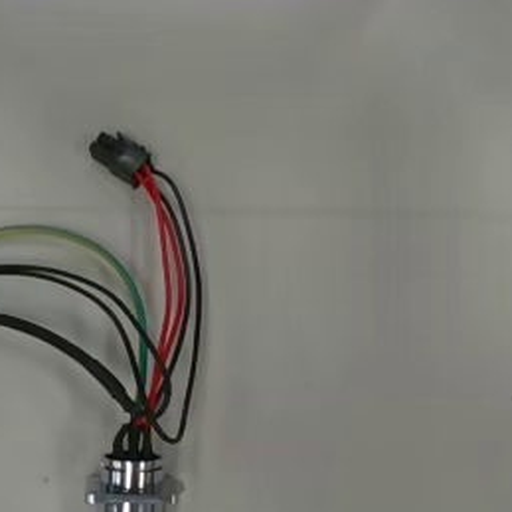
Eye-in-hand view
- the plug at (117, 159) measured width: 1.7 centimeters
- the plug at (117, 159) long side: 2.4 centimeters
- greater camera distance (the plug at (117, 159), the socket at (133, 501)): the plug
